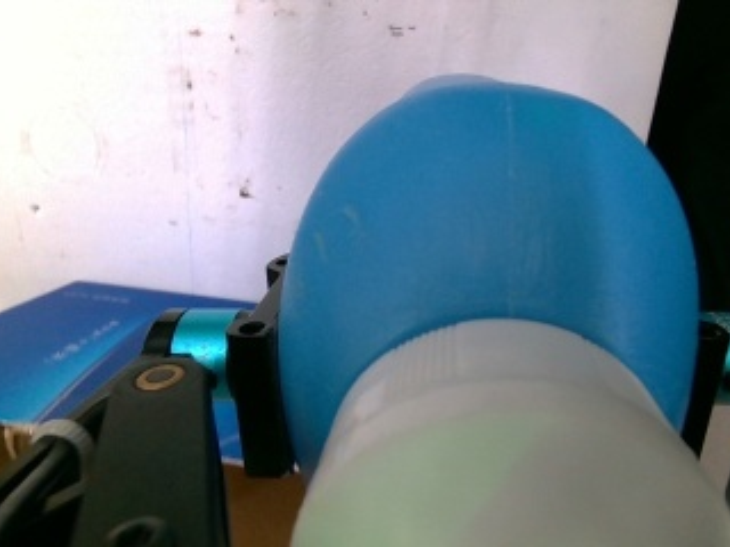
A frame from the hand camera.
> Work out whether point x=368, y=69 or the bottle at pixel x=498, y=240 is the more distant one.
Point x=368, y=69
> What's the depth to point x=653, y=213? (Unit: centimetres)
8.1 centimetres
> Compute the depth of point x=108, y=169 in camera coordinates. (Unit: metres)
0.356 metres
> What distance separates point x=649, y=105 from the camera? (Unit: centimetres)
29.0 centimetres
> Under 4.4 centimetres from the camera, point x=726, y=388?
No
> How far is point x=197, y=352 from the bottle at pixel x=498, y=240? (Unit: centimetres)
6.3 centimetres
